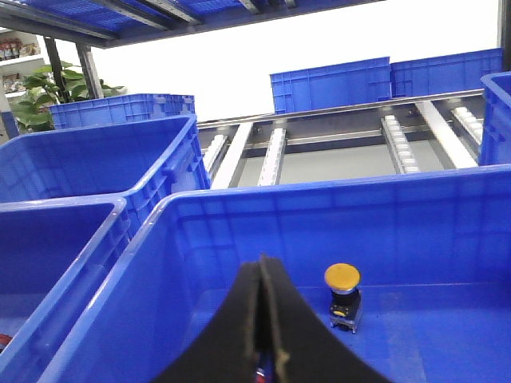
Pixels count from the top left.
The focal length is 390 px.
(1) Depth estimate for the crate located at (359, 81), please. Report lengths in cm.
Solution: Estimated at 143.0 cm.
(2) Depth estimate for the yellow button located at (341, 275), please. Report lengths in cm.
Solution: Estimated at 44.3 cm.
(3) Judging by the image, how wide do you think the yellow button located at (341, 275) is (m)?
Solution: About 0.037 m, judging by the image.
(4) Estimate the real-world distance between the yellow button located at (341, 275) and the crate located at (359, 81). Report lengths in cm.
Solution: 113.0 cm or so.
